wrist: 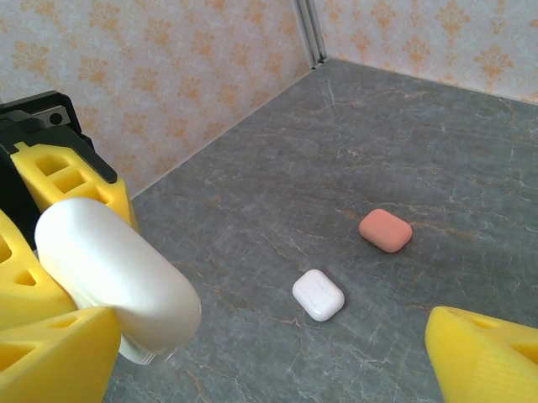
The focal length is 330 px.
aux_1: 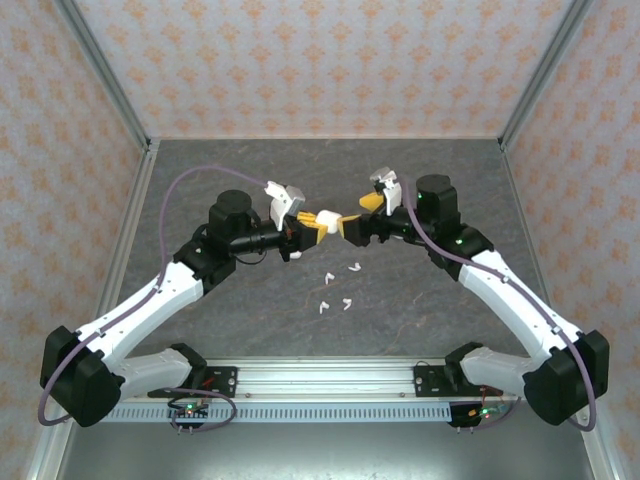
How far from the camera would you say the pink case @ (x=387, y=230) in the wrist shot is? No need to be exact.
That's 0.39 m.
